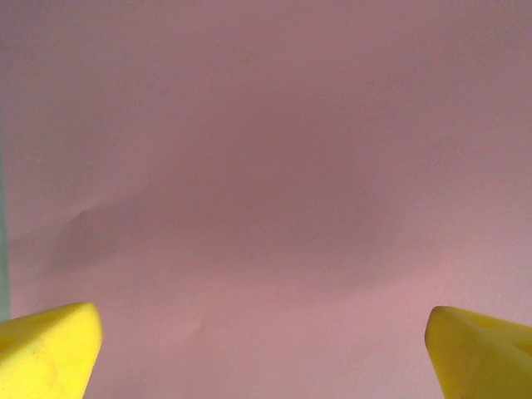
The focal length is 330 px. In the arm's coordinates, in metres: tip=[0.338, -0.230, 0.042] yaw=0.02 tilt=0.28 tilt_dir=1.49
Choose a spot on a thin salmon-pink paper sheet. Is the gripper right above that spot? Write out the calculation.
Thin salmon-pink paper sheet: at (264, 180)
Spot straight below the gripper: (261, 281)
Offset right in the picture: about 0.002 m
Offset up in the picture: about 0.038 m
Picture right, in the arm's axes = (cos(yaw), sin(yaw)) = (cos(0.02), sin(0.02)) = (1.000, 0.020)
Picture up, in the arm's axes = (-sin(yaw), cos(yaw)) = (-0.020, 1.000)
Move = offset right * picture right + offset up * picture up = 0.002 * (1.000, 0.020) + 0.038 * (-0.020, 1.000) = (0.001, 0.038) m
Goal = tip + move = (0.338, -0.230) + (0.001, 0.038) = (0.339, -0.192) m
Length of the move = sqrt(0.001^2 + 0.038^2) = 0.038 m
Lined up (within 0.02 m)? 0.038 >= 0.02, so no
